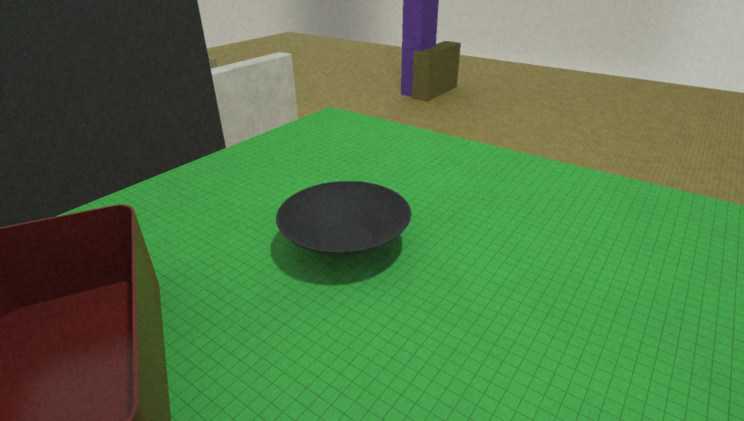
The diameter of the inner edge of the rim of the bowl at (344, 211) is 10.3 centimeters.
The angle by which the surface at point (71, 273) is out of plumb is 0 degrees.
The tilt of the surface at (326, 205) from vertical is 50 degrees.
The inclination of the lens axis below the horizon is 31 degrees.
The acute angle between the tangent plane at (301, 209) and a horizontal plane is 43 degrees.
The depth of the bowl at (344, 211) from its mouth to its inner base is 2.6 centimeters.
